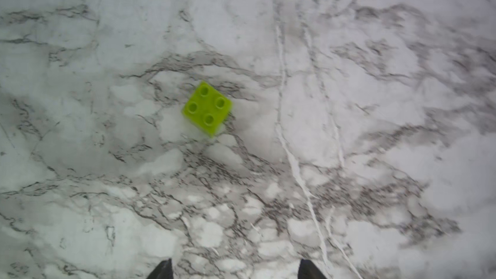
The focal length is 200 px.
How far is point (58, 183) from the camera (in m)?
0.163
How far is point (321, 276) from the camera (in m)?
0.075
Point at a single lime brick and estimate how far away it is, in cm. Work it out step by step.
Location: (208, 108)
Edges: (190, 96), (224, 121)
Size in pixels = √((224 - 190)² + (121 - 96)²) = 42 px
True size ≈ 3.3 cm
Depth = focal length × true size / size in pixels = 200 × 3.3 / 42 = 15.7 cm
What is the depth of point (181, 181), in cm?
17.2
